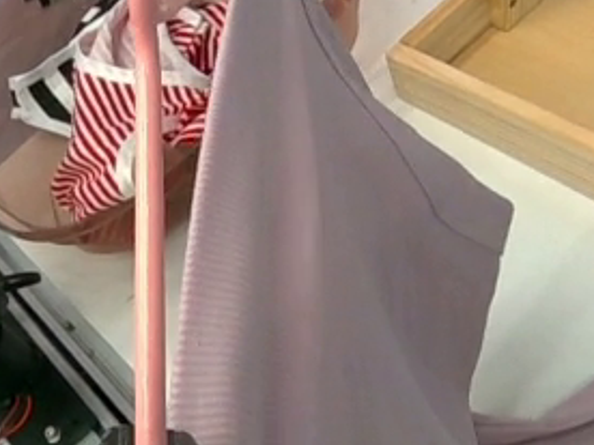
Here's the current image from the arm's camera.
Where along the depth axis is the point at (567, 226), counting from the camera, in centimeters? 64.1 cm
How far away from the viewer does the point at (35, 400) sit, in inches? 26.7 in
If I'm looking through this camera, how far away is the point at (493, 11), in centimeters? 76.0 cm
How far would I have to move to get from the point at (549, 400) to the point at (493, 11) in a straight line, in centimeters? 34.9 cm
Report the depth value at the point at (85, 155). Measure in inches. 25.2 in
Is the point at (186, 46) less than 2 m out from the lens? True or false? True
